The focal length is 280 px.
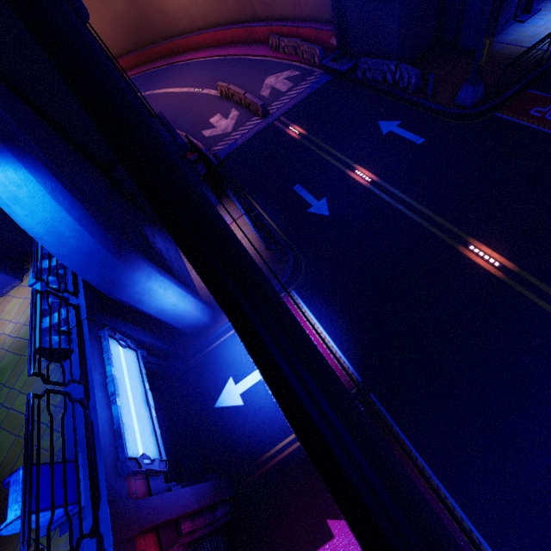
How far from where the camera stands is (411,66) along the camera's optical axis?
46.1 ft

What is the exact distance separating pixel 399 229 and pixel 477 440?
24.0 feet

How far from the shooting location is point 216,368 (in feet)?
36.0

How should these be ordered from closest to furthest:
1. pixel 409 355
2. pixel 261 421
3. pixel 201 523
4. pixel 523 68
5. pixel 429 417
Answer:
pixel 201 523 → pixel 429 417 → pixel 409 355 → pixel 261 421 → pixel 523 68

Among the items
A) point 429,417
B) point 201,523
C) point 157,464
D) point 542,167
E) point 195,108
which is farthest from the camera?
point 195,108

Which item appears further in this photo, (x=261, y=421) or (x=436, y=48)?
(x=436, y=48)

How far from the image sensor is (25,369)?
8.12 meters

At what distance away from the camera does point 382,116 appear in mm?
14617

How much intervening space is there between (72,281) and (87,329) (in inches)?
84.2

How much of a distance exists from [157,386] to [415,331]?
926 centimetres

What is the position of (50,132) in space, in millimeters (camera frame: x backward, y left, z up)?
(-9688, 7917, 5041)

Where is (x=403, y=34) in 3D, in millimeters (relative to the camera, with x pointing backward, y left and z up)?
(-14242, -6609, 12484)

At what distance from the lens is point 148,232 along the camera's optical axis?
40.1ft

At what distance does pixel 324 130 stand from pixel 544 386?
1474 centimetres

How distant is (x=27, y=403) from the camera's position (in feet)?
17.1

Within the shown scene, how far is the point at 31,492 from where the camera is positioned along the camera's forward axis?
436cm

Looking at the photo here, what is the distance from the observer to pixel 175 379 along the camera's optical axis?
11.3 metres

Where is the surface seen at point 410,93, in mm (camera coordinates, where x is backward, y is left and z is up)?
(-14445, -7065, 9547)

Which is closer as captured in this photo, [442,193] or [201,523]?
[201,523]

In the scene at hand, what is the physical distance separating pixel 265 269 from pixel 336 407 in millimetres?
11793

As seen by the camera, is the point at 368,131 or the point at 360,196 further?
the point at 368,131

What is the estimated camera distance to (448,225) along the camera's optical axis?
34.3 feet

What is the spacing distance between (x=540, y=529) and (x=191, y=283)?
517 inches
